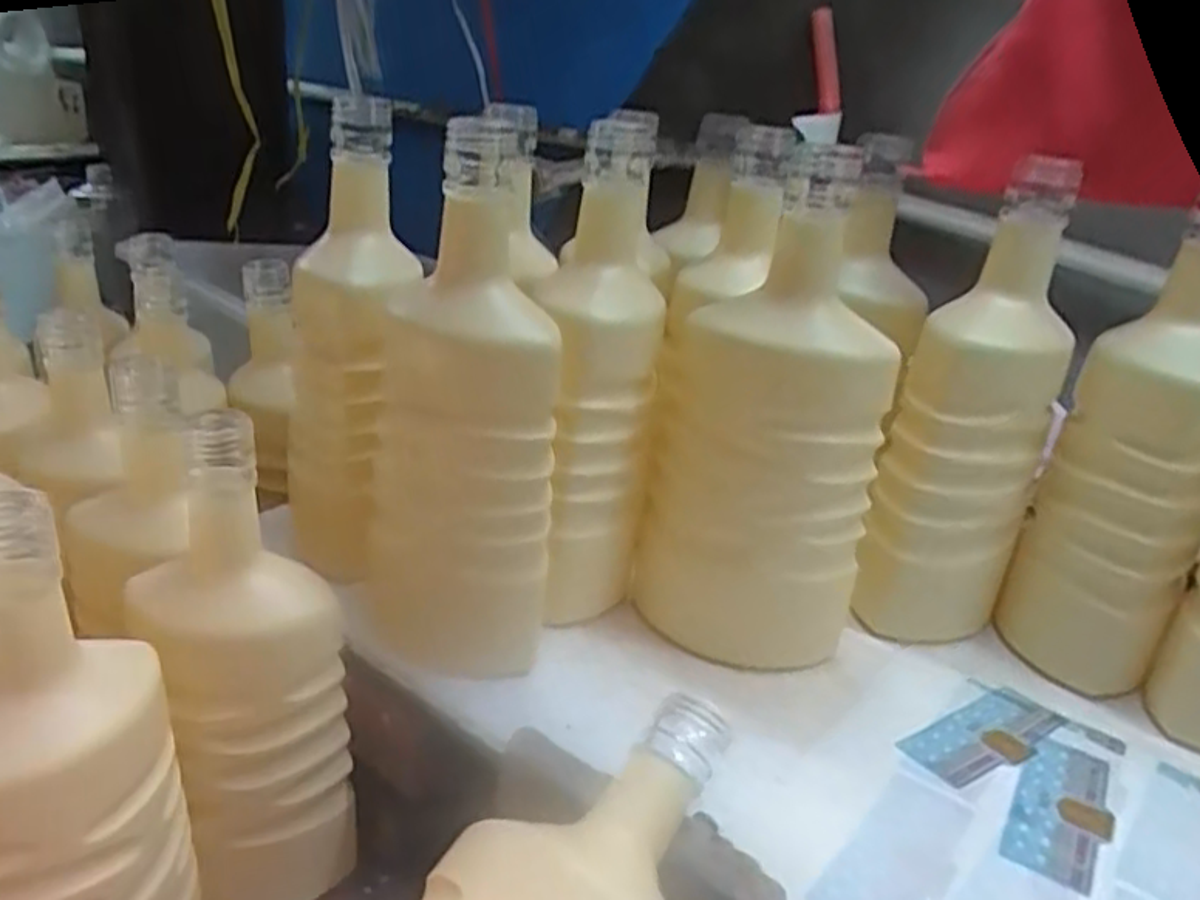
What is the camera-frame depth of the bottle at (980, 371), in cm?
47.4
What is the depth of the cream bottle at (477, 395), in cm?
42.5
